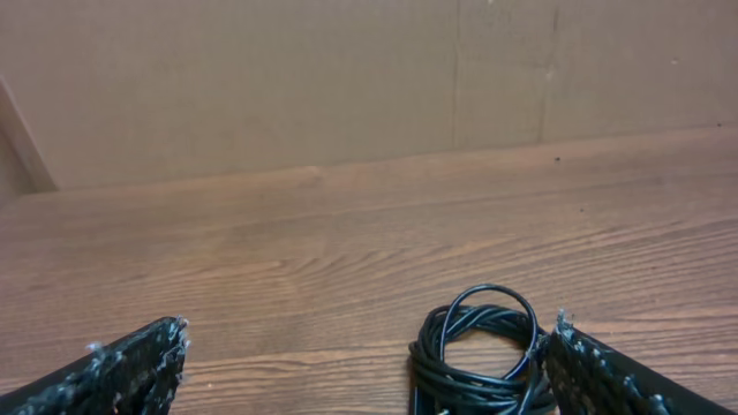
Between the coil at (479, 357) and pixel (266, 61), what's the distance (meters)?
I'd say 0.480 metres.
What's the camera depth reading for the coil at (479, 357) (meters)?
Roughly 0.281 metres.
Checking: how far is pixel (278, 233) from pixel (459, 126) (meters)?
I get 0.338 metres.
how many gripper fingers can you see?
two
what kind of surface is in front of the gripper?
it's a brown surface with a wood grain.
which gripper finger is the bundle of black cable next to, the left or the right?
the cable bundle is next to the right finger.
